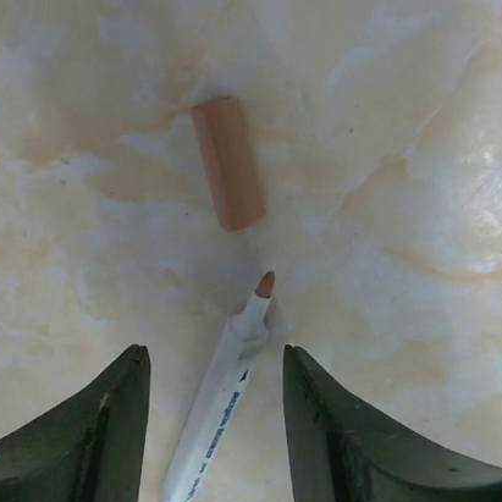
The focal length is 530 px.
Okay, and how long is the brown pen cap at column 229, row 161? 3.2 centimeters
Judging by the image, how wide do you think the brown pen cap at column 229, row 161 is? 1.2 centimeters
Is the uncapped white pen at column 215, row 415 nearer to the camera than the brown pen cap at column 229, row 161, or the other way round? the brown pen cap
